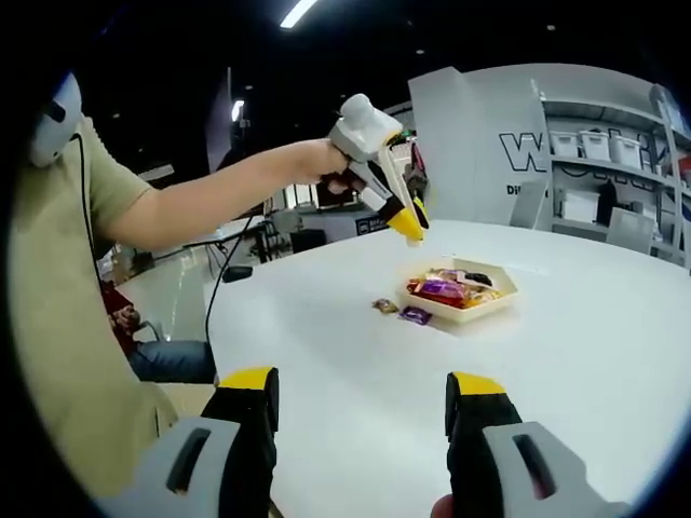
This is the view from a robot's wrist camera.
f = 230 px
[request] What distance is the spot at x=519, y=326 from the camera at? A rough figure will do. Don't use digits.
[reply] Twenty-five centimetres.
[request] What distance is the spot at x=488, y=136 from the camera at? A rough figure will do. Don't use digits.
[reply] One hundred ninety-one centimetres.
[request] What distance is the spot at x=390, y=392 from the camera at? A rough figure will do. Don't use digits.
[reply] Twenty centimetres.
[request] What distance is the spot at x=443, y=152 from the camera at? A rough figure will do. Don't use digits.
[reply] Two hundred thirty centimetres.
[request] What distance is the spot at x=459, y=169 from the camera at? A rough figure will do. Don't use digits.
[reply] Two hundred twenty-seven centimetres.
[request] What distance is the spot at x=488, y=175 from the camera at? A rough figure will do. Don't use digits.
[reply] Two hundred nine centimetres.
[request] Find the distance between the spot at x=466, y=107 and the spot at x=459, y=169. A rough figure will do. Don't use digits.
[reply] Eighty centimetres.
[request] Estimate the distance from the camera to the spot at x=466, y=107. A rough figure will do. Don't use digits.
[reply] One hundred eighty-nine centimetres.
